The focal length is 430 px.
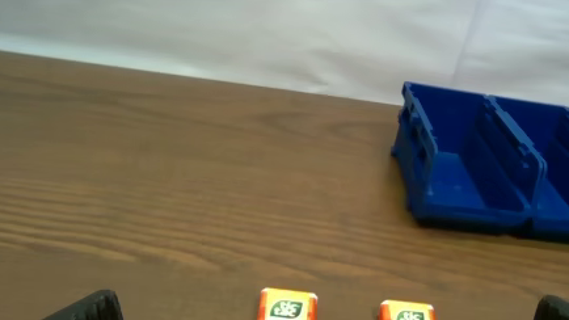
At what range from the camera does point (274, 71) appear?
60.8 centimetres

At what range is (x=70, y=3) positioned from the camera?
0.589 meters

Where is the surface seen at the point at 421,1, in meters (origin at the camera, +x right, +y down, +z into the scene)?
(0.178, -0.205, 0.538)

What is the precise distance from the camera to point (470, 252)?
36.4cm

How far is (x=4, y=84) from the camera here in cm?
53.7

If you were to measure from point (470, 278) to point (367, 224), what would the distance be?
0.097m

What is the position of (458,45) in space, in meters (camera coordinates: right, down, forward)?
(0.237, -0.157, 0.562)

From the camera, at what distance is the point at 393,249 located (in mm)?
359

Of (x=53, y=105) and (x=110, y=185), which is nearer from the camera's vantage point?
(x=110, y=185)

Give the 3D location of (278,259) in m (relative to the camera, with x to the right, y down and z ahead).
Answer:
(-0.004, 0.079, 0.338)

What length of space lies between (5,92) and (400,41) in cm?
49.1

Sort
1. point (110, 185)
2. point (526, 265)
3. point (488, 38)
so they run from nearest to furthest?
point (526, 265)
point (110, 185)
point (488, 38)

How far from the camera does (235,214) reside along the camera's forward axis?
0.379 m

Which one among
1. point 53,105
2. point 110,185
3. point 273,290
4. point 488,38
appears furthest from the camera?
point 488,38

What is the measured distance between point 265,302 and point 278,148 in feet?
0.729

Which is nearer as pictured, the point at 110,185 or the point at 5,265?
the point at 5,265

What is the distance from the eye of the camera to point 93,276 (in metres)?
0.308

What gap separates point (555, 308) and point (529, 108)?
460mm

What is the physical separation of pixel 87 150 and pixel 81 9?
257 mm

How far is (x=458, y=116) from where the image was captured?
18.87 inches

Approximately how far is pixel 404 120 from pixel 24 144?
38.4 centimetres

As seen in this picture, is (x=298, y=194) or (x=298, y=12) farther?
(x=298, y=12)

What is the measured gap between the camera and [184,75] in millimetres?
624
